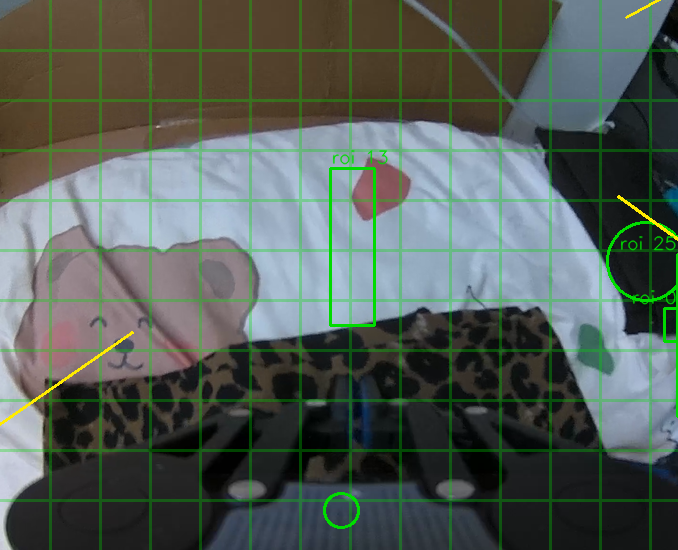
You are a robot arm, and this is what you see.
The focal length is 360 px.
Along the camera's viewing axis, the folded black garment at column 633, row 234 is 11.5 inches out.
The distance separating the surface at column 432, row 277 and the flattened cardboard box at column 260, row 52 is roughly 11.6 inches.
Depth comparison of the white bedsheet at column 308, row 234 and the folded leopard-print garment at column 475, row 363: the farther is the white bedsheet.
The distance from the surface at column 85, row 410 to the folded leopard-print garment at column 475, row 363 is 9.7 inches.
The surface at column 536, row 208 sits 12.4 inches from the camera.
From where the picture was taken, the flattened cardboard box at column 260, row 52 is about 12.6 inches away.
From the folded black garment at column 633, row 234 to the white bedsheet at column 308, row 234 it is 13.9 inches.
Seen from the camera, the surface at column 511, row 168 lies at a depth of 13.5 inches.
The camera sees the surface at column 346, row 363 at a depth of 7.1 inches.
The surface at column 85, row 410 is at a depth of 6.6 inches.
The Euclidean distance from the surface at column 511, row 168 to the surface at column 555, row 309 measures 6.8 inches.
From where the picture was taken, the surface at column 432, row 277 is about 10.4 inches away.
